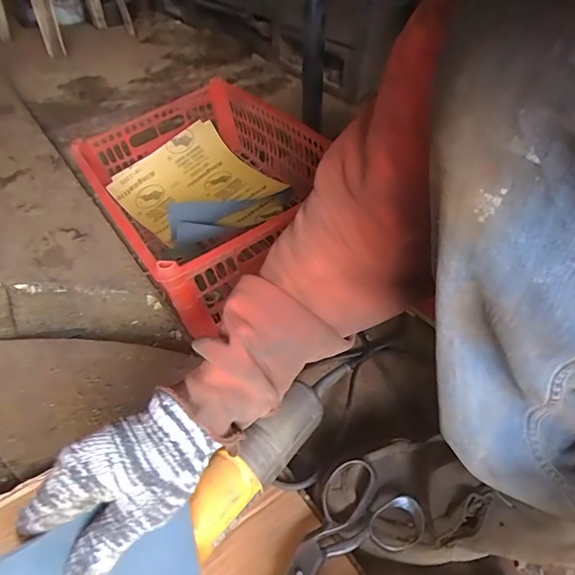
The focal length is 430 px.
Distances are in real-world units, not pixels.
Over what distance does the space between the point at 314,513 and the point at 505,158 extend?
365mm

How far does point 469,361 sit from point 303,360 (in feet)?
0.407

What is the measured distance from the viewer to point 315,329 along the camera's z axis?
335 mm

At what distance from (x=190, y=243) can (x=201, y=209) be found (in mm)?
58

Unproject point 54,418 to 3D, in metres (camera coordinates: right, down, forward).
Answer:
(-0.268, 0.150, 0.499)

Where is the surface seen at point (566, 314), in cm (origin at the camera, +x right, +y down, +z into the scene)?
(13.7, 1.3, 21.3)

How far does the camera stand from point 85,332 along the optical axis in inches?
24.37

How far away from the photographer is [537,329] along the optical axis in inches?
8.81

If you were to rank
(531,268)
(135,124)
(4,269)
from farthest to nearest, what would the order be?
(135,124)
(4,269)
(531,268)

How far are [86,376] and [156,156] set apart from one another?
0.461 meters

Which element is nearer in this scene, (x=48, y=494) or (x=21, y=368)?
(x=48, y=494)

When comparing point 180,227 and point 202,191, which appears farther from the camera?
point 202,191

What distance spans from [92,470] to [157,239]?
52.6 centimetres

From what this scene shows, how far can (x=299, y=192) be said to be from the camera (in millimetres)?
771

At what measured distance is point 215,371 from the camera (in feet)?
1.055

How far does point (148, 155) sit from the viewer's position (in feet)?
2.700

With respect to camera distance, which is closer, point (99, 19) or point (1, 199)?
point (1, 199)

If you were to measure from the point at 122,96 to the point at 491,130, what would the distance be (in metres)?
1.422

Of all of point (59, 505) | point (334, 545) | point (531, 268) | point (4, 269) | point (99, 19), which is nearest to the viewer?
point (531, 268)

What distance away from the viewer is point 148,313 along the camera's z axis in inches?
25.57

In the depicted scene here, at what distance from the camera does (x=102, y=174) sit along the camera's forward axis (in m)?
0.782

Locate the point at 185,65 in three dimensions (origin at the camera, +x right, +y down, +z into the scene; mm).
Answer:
(-381, -827, 1620)

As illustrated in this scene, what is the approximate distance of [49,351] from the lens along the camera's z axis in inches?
22.26
